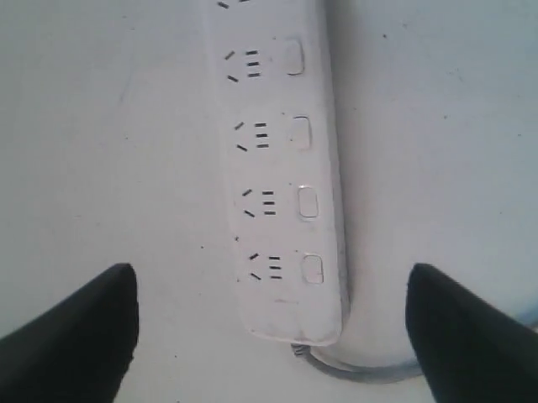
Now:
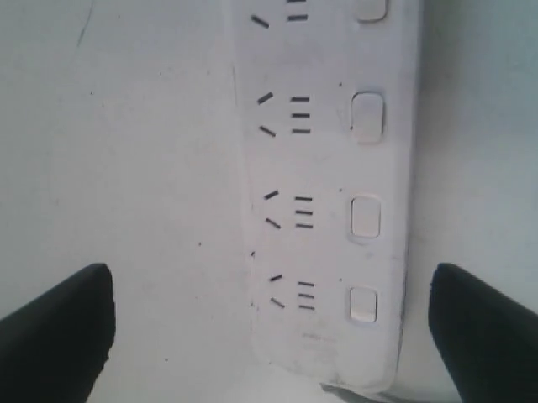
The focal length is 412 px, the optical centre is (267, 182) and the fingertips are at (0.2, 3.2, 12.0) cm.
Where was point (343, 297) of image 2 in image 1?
[300, 265]
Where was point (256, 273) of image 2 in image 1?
[240, 254]
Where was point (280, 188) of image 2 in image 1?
[252, 187]
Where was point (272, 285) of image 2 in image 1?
[251, 263]
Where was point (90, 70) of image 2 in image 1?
[126, 120]
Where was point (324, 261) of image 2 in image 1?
[284, 238]
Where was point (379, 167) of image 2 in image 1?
[312, 165]
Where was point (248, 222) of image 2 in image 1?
[232, 215]
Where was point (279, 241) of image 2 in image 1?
[254, 227]
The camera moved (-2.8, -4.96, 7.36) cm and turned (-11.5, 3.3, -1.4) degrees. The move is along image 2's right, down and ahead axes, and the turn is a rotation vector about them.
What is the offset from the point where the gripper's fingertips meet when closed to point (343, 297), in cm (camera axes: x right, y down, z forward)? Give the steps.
In image 1: (300, 265)
Lens distortion: small
Corrected for the turn = (300, 265) rotated by (11.5, -3.3, 1.4) degrees = (275, 182)
Disparity in y = 182 − 297 = -115 px
Pixels from centre = 182 − 182 = 0 px
Depth = (focal length × move down − pixels from centre × move ahead) / disparity = (412 × (-4.96) − 0 × 7.36) / (-115) = (-2043.52 − 0) / (-115) = -2043.52 / (-115) = 17.8 cm
Right of the camera = (x − centre x) × depth / focal length = (343 − 267) × 17.8 / 412 = 3.3 cm
Down from the camera = (y − centre y) × depth / focal length = (297 − 182) × 17.8 / 412 = 5.0 cm
From the fingertips = (right, down, depth) − fingertips = (3.3, 5.0, 17.8) − (0.2, 3.2, 12.0) = (3.1, 1.8, 5.8) cm
Between the fingers? no
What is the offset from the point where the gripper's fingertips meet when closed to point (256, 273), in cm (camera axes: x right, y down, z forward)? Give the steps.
In image 1: (240, 254)
Lens distortion: small
Corrected for the turn = (240, 254) rotated by (11.5, -3.3, 1.4) degrees = (216, 170)
Disparity in y = 170 − 273 = -103 px
Pixels from centre = 170 − 182 = -12 px
Depth = (focal length × move down − pixels from centre × move ahead) / disparity = (412 × (-4.96) − (-12) × 7.36) / (-103) = (-2043.52 − (-88.32)) / (-103) = -1955.2 / (-103) = 19.0 cm
Right of the camera = (x − centre x) × depth / focal length = (256 − 267) × 19.0 / 412 = -0.5 cm
Down from the camera = (y − centre y) × depth / focal length = (273 − 182) × 19.0 / 412 = 4.2 cm
From the fingertips = (right, down, depth) − fingertips = (-0.5, 4.2, 19.0) − (0.2, 3.2, 12.0) = (-0.7, 1.0, 7.0) cm
Between the fingers? no
